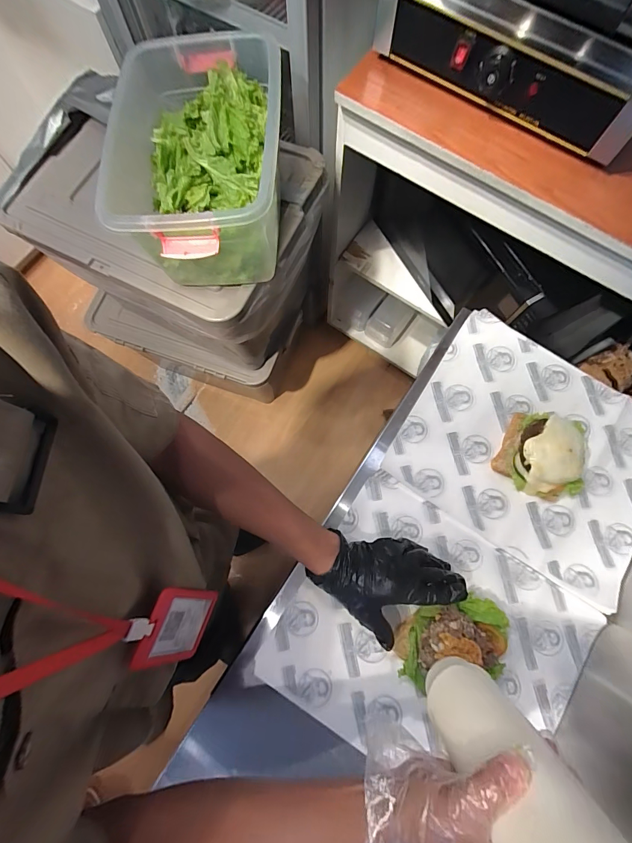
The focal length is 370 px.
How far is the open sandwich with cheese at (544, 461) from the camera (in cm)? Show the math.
Endpoints: (491, 459), (586, 459)
True span ~ 13.3 cm
Span in pixels = 586 - 491 = 95 px
Depth = focal length * true span / span in pixels = 370 * 13.3 / 95 = 51.8 cm
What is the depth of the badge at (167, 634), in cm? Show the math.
Endpoints: (130, 668), (216, 593)
True span ~ 11.5 cm
Span in pixels = sqrt((216 - 130)**2 + (668 - 593)**2) = 114 px
Depth = focal length * true span / span in pixels = 370 * 11.5 / 114 = 37.3 cm
